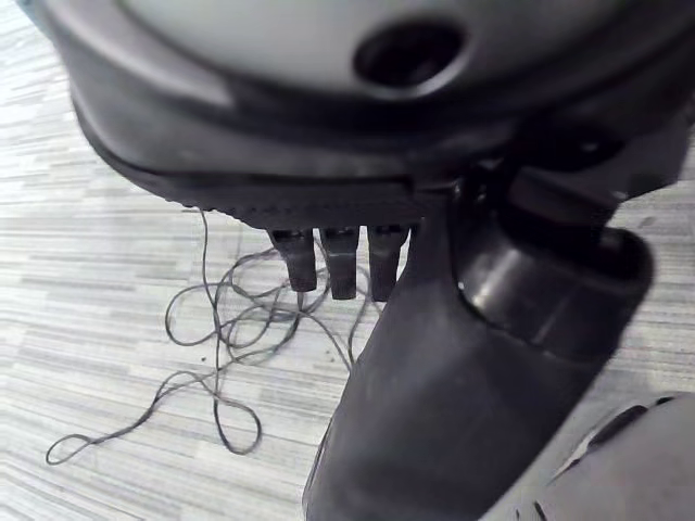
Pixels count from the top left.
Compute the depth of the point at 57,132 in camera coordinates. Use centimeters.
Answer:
103 cm
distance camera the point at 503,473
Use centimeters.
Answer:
8 cm
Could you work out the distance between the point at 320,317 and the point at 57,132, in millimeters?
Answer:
1112 mm
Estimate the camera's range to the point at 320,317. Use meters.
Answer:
0.65 m
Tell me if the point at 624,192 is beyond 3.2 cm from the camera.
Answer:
Yep
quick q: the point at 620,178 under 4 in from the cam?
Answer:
Yep
